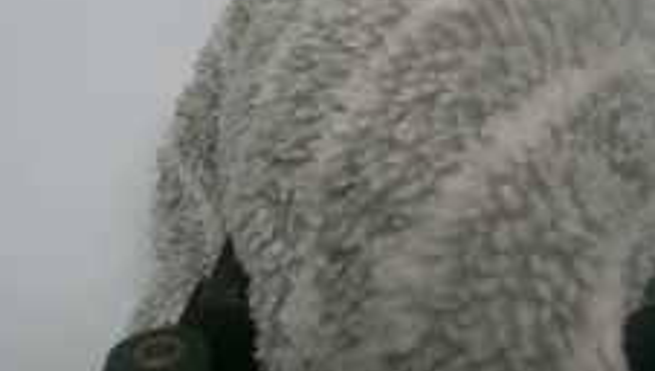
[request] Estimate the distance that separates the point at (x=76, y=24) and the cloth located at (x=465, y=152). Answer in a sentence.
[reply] They're about 12.9 centimetres apart.
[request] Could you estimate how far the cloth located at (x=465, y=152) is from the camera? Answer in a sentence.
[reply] I'd estimate 6.7 centimetres.
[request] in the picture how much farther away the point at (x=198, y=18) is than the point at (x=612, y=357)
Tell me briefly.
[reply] Just about 10.3 centimetres.
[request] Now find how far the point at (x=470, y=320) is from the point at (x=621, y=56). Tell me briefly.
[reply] Roughly 4.1 centimetres in a straight line.
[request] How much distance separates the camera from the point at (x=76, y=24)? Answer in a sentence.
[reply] It's roughly 16.3 centimetres from the lens.
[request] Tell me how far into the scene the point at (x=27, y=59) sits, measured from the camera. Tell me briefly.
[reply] Estimated at 16.0 centimetres.
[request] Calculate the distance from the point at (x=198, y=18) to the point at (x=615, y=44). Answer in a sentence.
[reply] I'd say 11.0 centimetres.
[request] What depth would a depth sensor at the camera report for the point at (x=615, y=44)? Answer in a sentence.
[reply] The point at (x=615, y=44) sits about 7.8 centimetres away.
